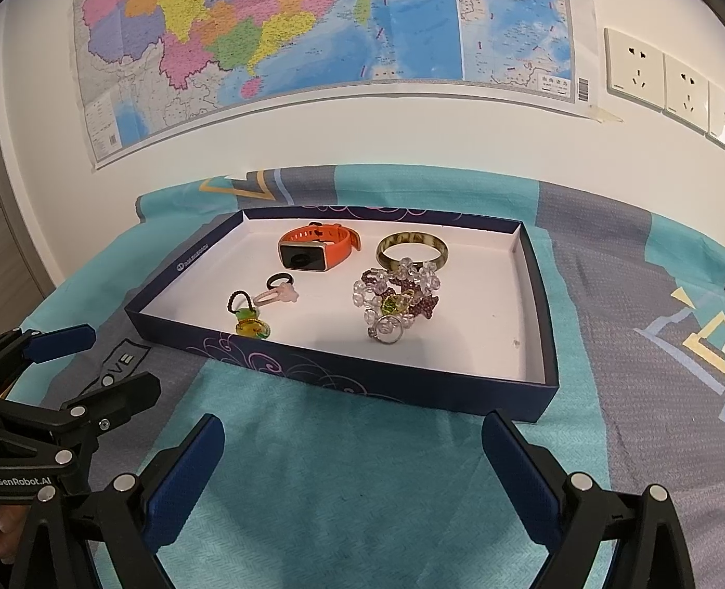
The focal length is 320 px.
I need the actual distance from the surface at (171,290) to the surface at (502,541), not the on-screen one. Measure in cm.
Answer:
About 30.3 cm
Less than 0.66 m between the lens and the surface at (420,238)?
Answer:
Yes
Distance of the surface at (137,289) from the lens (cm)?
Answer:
About 29.1 cm
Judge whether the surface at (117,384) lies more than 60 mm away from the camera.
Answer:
Yes
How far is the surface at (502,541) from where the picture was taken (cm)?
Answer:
About 9.6 cm
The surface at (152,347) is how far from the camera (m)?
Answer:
About 0.215 m
